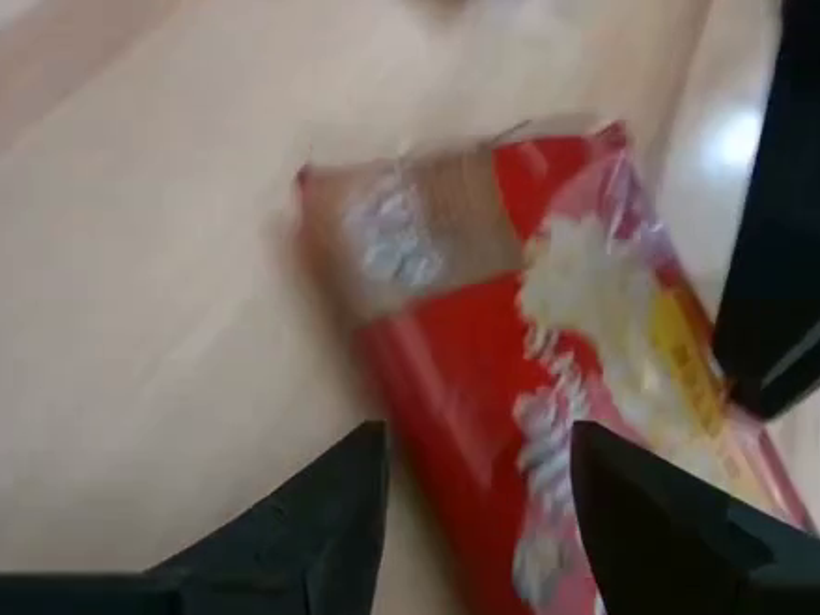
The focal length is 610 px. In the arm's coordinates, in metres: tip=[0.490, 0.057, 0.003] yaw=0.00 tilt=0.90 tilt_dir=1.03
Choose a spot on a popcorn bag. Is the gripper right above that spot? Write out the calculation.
Popcorn bag: pixel (512, 290)
Spot straight below the gripper: (478, 444)
Gap right in the image: about 0.008 m
Gap up in the image: about 0.032 m
Image right, in the arm's axes = (cos(yaw), sin(yaw)) = (cos(0.00), sin(0.00)) = (1.000, 0.000)
Image up, in the arm's axes = (-sin(yaw), cos(yaw)) = (0.000, 1.000)
Move = gap right * image right + gap up * image up = 0.008 * (1.000, 0.000) + 0.032 * (0.000, 1.000) = (0.008, 0.032) m
Goal = tip + move = (0.490, 0.057) + (0.008, 0.032) = (0.498, 0.089) m
Distance to move = sqrt(0.008^2 + 0.032^2) = 0.033 m
Lined up (within 0.02 m)? 0.033 >= 0.02, so no
